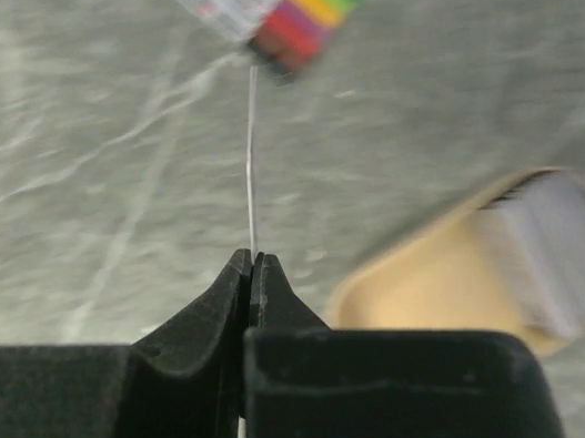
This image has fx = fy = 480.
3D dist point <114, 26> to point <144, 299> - 199 mm.
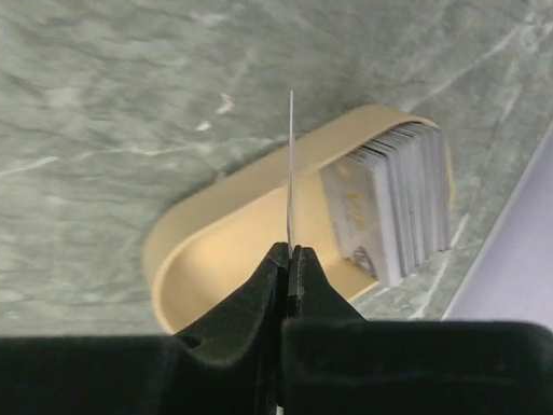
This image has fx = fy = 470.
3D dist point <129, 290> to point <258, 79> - 138 mm.
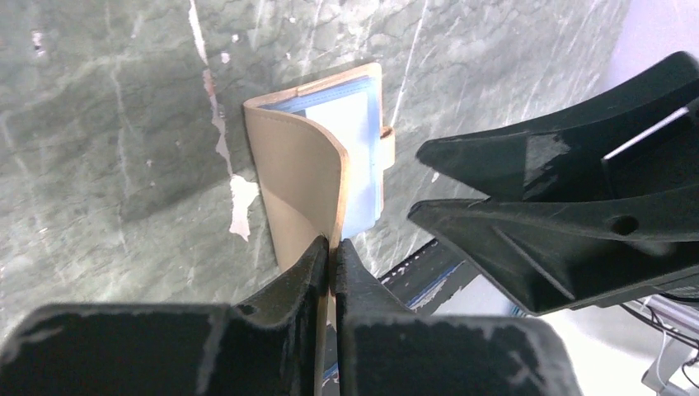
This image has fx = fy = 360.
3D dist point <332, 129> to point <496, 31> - 182 mm.
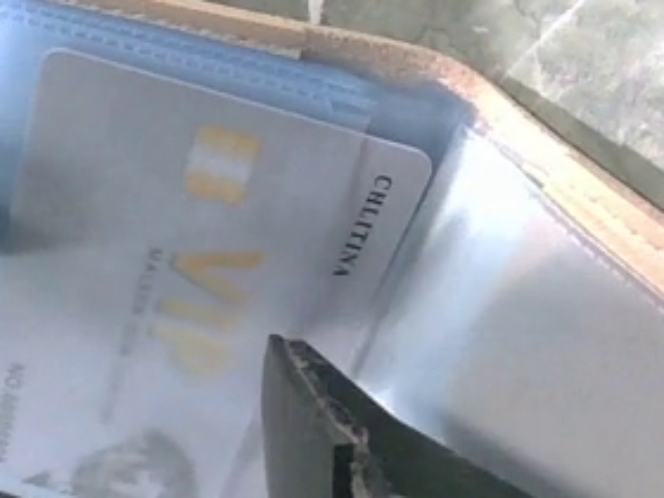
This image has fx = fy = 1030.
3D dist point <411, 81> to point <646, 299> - 40 mm.
